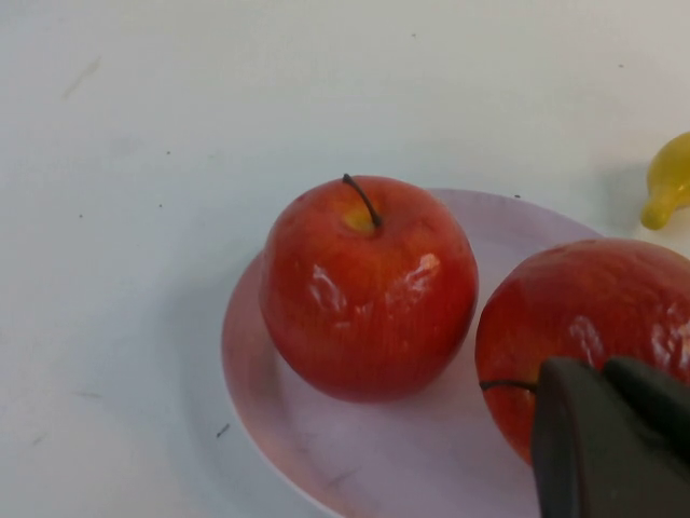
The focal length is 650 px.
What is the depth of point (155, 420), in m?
0.244
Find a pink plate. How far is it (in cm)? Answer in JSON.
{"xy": [377, 454], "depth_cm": 23.3}
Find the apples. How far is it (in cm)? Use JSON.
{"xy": [367, 285], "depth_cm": 20.6}
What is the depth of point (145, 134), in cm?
38.8
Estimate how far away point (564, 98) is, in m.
0.431
